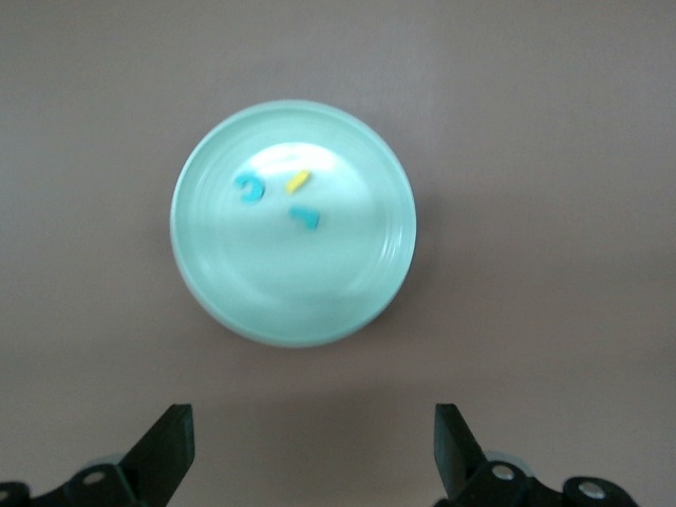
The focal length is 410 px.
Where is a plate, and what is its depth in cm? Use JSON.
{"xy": [294, 208], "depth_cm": 34.4}
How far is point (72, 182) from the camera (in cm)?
34.0
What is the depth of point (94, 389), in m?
0.382
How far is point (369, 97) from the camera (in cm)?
33.3
